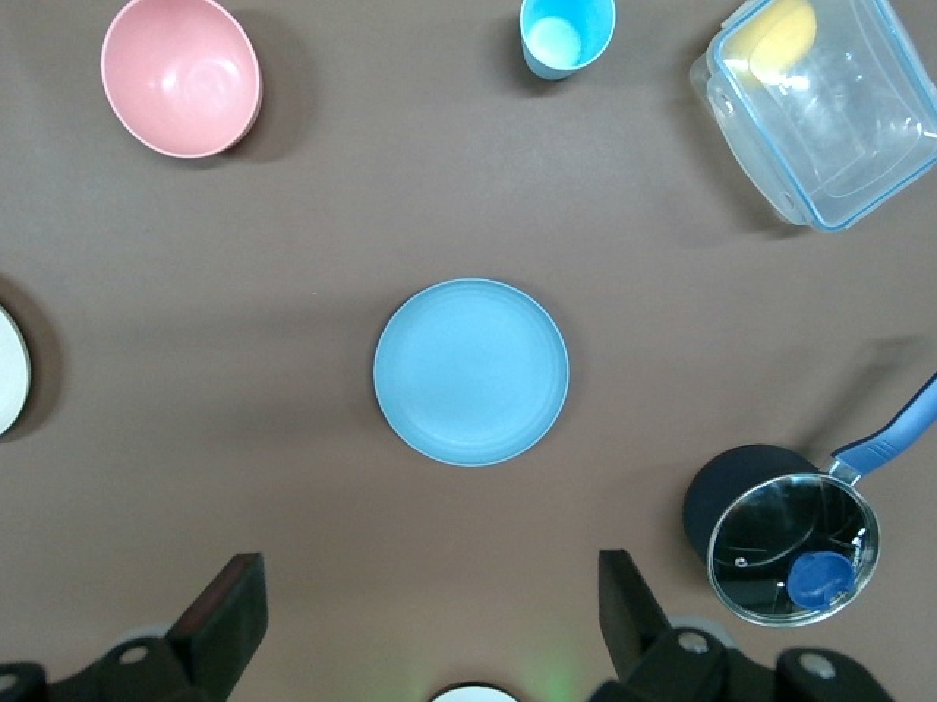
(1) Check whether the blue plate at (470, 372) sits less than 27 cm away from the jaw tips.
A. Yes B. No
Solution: B.
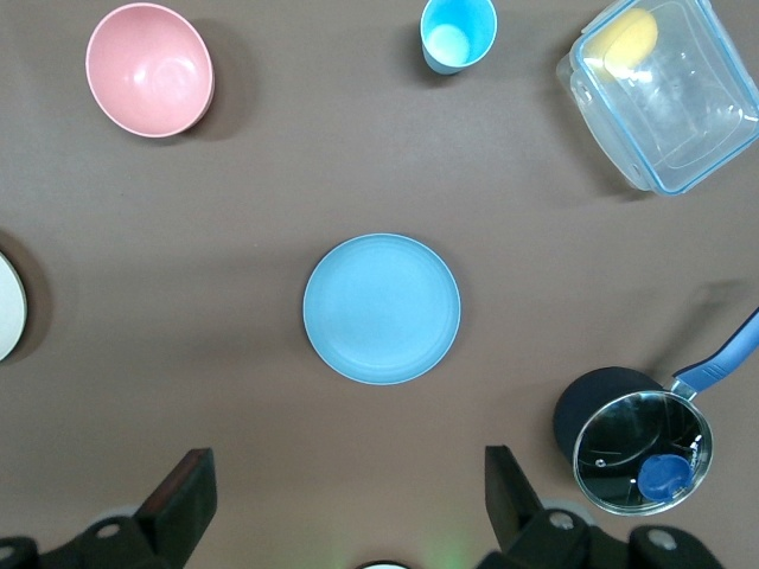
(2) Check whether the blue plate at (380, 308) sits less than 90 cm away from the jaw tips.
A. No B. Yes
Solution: B.
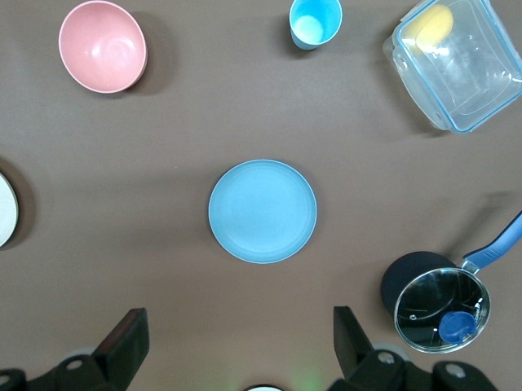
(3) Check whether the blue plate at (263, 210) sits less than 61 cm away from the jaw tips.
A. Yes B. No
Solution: A.
